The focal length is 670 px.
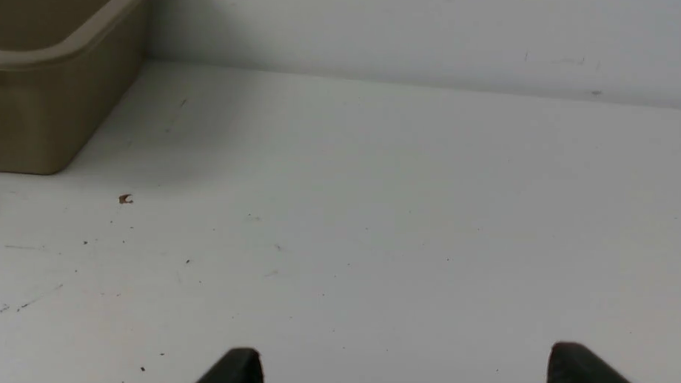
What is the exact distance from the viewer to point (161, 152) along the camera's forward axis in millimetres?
473

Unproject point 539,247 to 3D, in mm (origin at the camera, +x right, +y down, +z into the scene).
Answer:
(122, 34, 405)

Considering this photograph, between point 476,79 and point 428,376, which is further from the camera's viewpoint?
point 476,79

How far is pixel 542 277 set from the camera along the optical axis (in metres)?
0.382

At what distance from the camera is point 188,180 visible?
0.446 metres

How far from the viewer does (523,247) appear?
40.4 centimetres

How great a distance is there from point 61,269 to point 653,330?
0.319m

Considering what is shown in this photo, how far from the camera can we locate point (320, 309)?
35.2cm

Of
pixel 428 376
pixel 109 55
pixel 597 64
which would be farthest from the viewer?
pixel 597 64

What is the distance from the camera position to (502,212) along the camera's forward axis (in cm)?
43.4

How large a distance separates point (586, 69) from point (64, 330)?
462 mm

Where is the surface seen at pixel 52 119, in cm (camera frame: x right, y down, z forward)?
(-16.7, -4.2, 40.9)

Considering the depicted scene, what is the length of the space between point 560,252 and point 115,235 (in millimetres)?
263

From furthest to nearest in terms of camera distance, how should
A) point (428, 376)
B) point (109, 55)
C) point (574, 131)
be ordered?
1. point (574, 131)
2. point (109, 55)
3. point (428, 376)

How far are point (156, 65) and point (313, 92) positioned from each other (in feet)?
0.452

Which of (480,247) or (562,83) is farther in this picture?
(562,83)

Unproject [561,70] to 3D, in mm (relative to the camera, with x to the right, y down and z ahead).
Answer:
(193, -106, 583)

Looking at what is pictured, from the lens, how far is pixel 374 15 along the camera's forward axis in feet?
1.877

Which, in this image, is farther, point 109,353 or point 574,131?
point 574,131

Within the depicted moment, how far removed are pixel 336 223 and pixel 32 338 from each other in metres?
0.175

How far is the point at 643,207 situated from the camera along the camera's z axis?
0.448 metres

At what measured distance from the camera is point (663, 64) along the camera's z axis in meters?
0.572

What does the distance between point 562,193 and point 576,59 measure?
174 mm
